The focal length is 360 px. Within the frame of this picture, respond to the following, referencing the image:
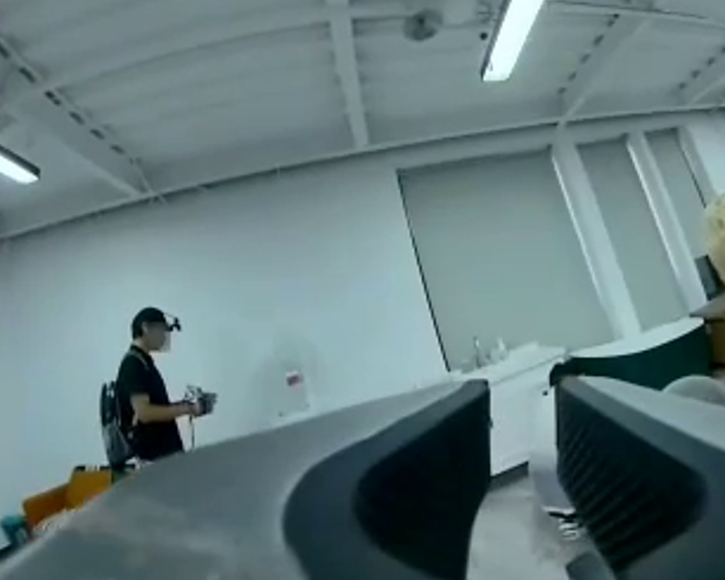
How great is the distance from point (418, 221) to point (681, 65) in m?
2.926

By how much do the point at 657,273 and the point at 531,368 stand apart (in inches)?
73.02

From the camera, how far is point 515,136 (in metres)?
2.843

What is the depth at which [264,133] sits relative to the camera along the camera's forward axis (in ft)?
8.939

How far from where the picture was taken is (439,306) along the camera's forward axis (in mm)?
2913

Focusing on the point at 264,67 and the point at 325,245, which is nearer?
the point at 264,67

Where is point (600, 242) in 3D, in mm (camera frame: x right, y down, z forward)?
(2073, -347, 2676)

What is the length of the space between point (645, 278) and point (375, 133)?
2.860m

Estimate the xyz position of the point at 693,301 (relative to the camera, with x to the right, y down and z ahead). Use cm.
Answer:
(309.5, 31.0, 252.1)

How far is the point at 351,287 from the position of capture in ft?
9.585

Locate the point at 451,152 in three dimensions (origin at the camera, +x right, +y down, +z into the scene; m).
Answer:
(0.724, -1.189, 2.905)

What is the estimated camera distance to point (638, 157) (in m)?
2.685

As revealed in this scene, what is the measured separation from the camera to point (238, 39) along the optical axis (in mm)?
1713

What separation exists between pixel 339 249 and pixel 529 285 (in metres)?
1.608

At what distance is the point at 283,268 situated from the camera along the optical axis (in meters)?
2.977

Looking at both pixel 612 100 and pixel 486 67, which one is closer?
pixel 486 67

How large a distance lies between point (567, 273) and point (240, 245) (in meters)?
2.771

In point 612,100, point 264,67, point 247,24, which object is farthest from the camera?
point 612,100

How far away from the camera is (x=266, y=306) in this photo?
296.8 cm

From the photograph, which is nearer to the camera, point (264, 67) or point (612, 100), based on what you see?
point (264, 67)

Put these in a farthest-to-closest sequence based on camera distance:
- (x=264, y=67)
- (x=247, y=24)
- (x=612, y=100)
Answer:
(x=612, y=100) > (x=264, y=67) > (x=247, y=24)

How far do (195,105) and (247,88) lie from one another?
1.262ft

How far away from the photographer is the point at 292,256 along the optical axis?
2974 millimetres
